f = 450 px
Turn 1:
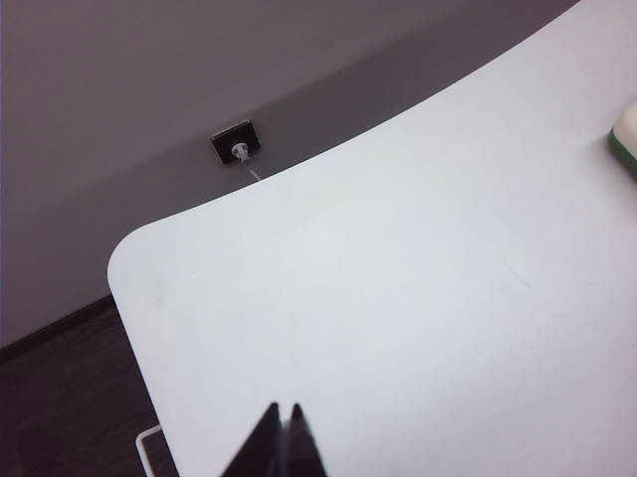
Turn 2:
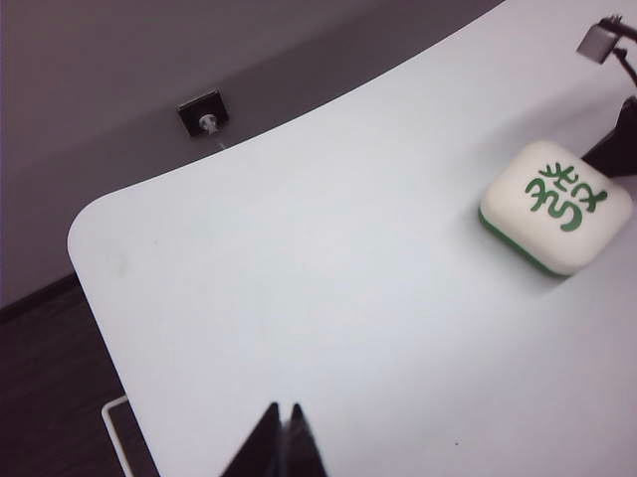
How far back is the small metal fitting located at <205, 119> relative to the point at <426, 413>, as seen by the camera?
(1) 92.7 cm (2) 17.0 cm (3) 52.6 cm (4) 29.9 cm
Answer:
3
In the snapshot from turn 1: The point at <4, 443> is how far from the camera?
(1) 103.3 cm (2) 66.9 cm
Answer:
1
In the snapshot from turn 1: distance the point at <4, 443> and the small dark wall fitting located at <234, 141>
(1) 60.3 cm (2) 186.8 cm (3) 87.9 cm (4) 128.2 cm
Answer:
3
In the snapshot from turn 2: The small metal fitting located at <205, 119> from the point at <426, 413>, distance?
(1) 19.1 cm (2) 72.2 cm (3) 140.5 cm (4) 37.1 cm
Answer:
2
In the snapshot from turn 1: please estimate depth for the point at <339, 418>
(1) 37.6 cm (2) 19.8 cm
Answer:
1
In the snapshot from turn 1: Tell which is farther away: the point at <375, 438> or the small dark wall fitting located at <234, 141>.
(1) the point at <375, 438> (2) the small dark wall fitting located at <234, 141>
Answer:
2
